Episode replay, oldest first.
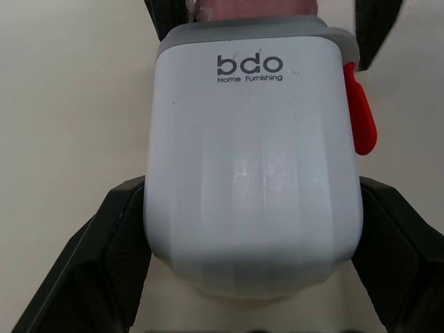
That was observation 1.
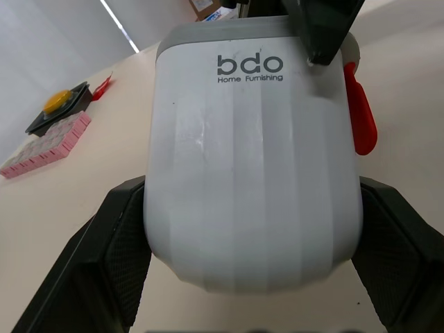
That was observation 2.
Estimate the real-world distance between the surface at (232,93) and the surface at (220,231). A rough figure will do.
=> about 4 centimetres
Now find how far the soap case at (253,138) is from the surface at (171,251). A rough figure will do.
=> about 4 centimetres
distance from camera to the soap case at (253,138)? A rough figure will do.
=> about 7 centimetres
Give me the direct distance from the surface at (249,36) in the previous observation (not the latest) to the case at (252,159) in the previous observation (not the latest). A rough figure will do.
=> about 4 centimetres
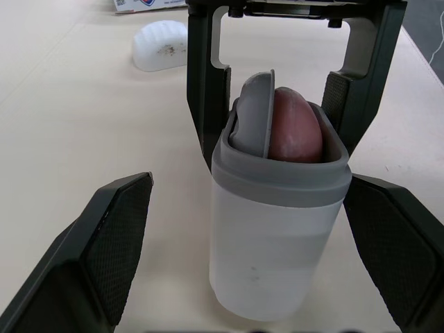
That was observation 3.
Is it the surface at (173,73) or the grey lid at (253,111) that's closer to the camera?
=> the grey lid at (253,111)
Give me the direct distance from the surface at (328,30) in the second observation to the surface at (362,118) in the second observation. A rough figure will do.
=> about 3 centimetres
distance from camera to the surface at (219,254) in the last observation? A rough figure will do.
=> about 9 centimetres
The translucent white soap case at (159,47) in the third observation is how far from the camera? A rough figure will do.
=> about 23 centimetres
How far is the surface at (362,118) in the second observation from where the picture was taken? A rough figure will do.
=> about 9 centimetres
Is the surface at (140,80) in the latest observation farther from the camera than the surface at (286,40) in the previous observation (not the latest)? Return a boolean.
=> true
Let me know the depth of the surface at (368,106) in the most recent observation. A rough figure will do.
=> about 10 centimetres
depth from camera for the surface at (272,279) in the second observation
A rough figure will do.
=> about 7 centimetres
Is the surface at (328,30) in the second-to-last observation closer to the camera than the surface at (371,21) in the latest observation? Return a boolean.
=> true
